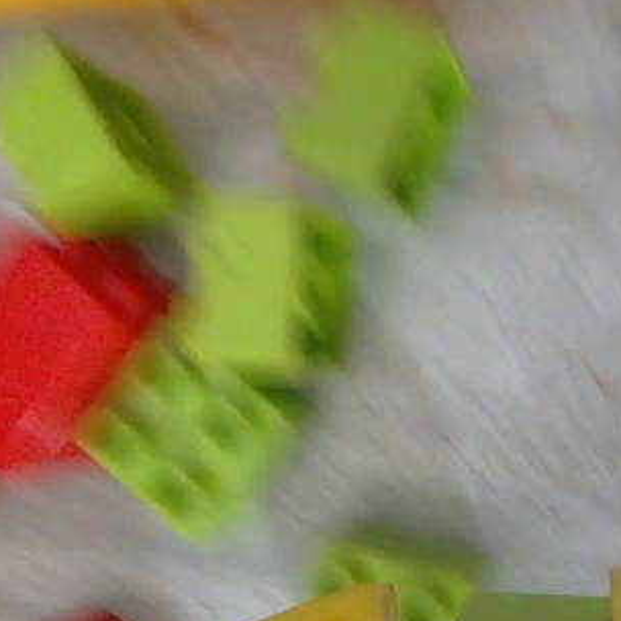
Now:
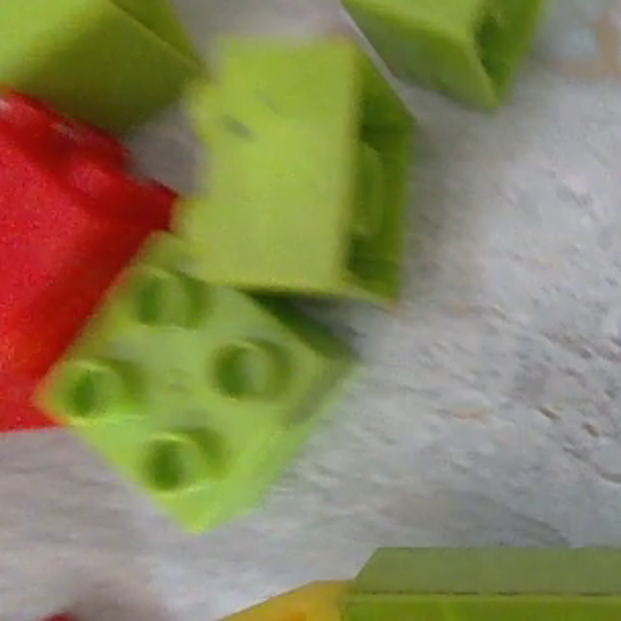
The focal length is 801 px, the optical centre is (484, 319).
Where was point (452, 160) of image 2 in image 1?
[382, 257]
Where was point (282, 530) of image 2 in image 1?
[260, 538]
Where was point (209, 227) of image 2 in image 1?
[197, 325]
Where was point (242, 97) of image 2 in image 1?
[219, 232]
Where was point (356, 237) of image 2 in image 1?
[304, 325]
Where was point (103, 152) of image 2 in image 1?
[122, 263]
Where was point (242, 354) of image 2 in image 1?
[224, 410]
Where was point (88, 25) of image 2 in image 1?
[111, 177]
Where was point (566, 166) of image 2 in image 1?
[467, 262]
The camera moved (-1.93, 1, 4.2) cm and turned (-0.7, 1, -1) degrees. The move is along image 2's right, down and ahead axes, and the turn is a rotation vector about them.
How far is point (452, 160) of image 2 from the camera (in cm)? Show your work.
Match in image 1: (382, 257)
Lens distortion: small
Corrected for the turn = (382, 257) rotated by (0.7, -1, 1) degrees = (369, 245)
Parallax in y = 245 - 160 = 85 px
Pixels from centre = 245 - 319 = -74 px
Depth = (focal length × move down - pixels from centre × move ahead) / parallax = (801 × 1 - (-74) × 4.2) / 85 = (801 - (-310.8)) / 85 = 1111.8 / 85 = 13.1 cm
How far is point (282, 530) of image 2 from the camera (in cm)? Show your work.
Match in image 1: (260, 538)
Lens distortion: small
Corrected for the turn = (260, 538) rotated by (0.7, -1, 1) degrees = (242, 525)
Parallax in x = 242 - 282 = -40 px
Pixels from centre = 242 - 484 = -242 px
Depth = (focal length × move right - pixels from centre × move ahead) / parallax = (801 × (-1.93) - (-242) × 4.2) / (-40) = (-1545.93 - (-1016.4)) / (-40) = -529.53 / (-40) = 13.2 cm
